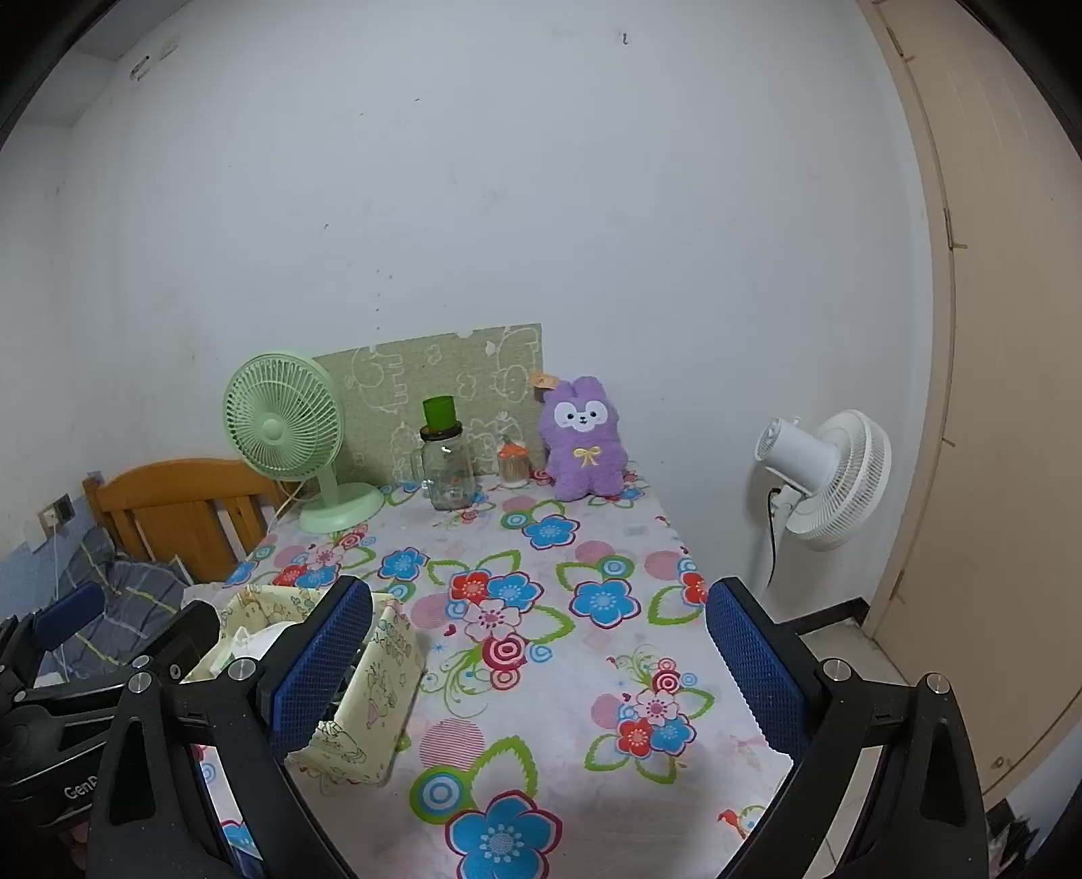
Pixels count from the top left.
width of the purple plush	120mm
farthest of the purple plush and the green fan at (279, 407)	the purple plush
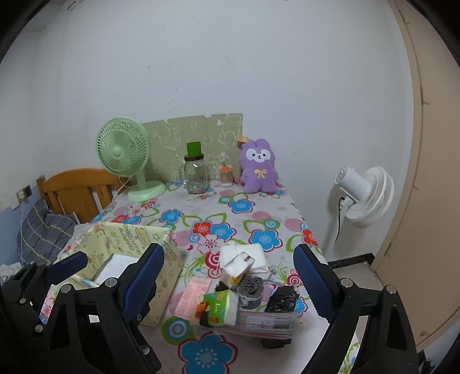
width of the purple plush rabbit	119mm
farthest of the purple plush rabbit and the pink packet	the purple plush rabbit
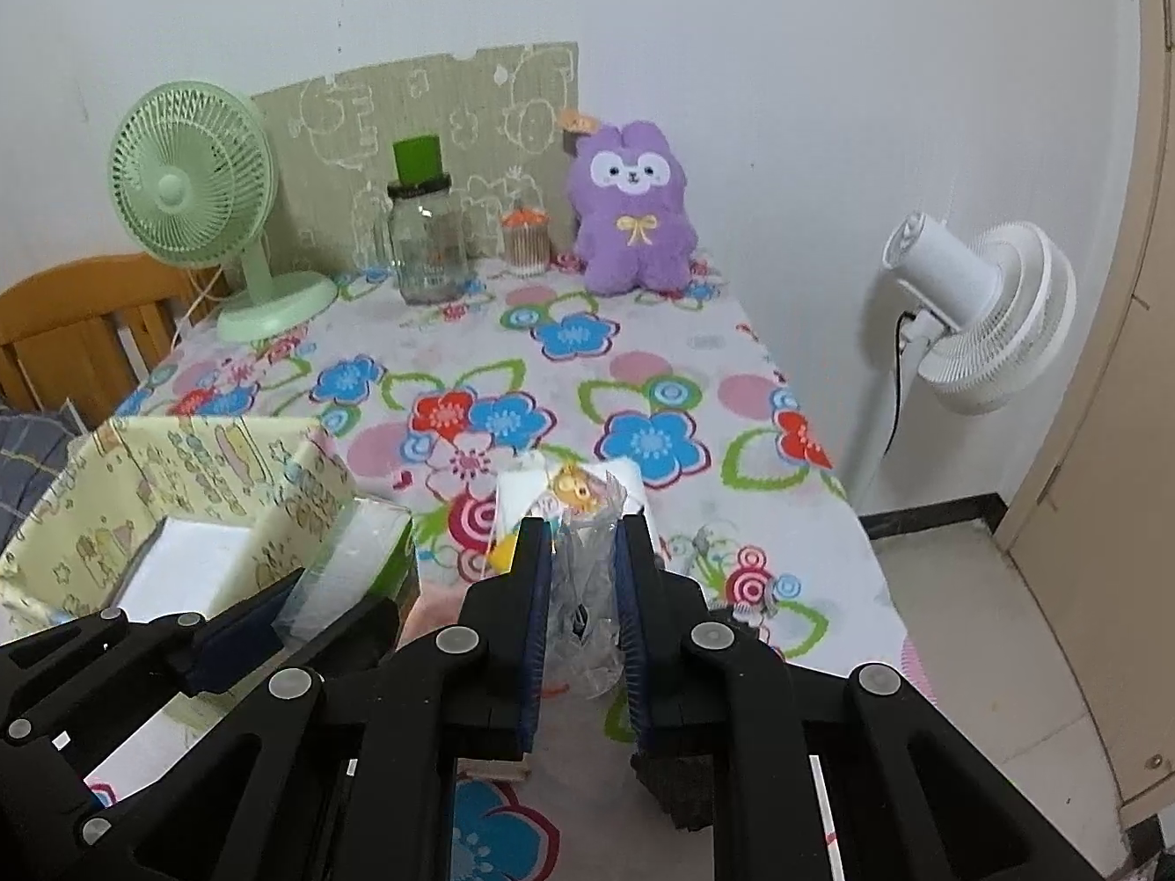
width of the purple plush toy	117mm
